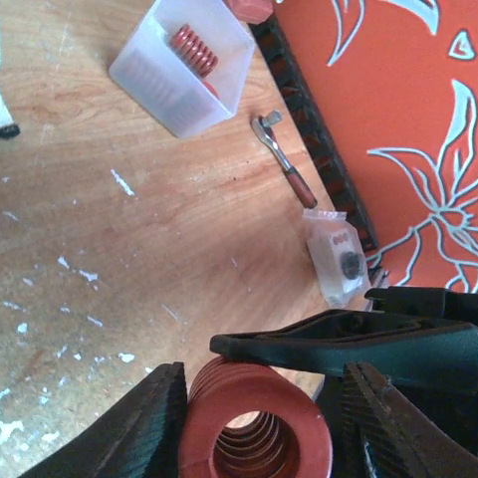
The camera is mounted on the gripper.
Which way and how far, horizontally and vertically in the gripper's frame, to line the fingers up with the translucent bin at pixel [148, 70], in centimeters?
left 10.3, up 6.3

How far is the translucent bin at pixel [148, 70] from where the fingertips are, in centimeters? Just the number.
32.4

